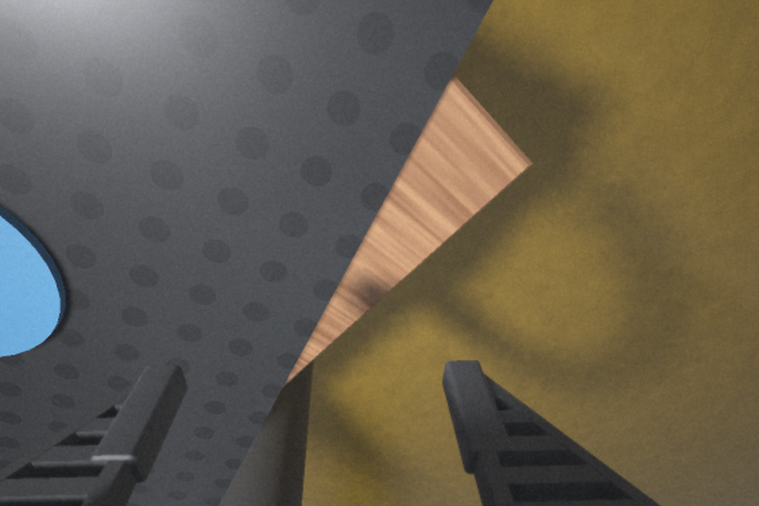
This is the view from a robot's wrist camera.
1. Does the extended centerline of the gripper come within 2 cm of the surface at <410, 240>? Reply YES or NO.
NO.
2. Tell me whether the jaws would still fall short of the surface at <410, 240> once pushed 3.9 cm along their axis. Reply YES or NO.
YES.
